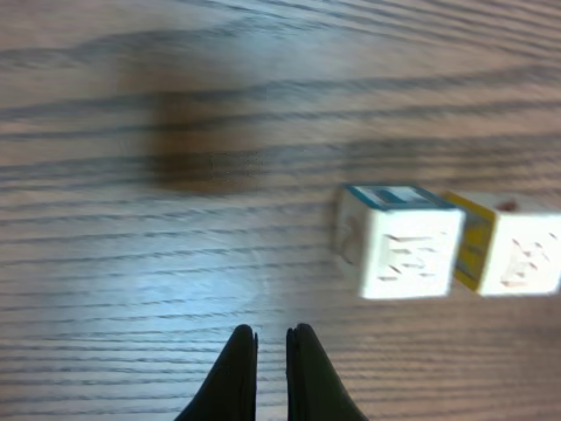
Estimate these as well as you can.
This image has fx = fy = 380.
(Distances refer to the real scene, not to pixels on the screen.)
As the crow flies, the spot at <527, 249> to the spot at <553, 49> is 2.9 inches.
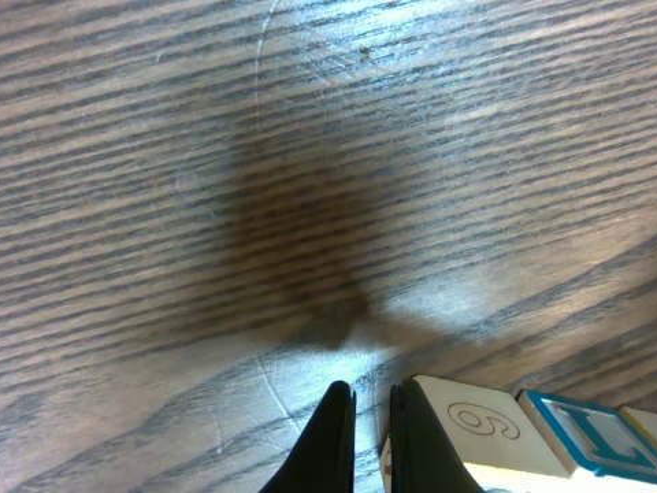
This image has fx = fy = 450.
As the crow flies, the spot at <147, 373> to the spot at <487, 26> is 4.4 inches.
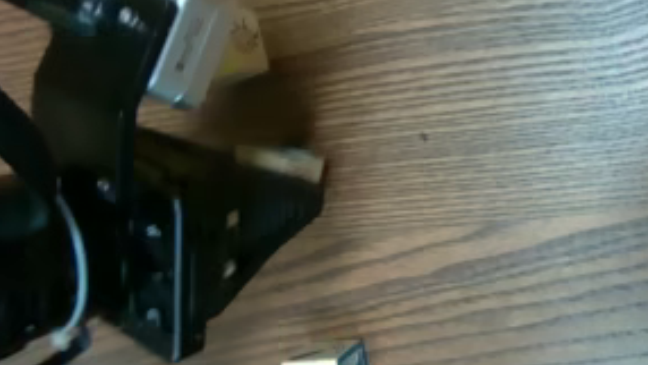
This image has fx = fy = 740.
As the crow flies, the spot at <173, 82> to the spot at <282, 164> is 3.4 inches.
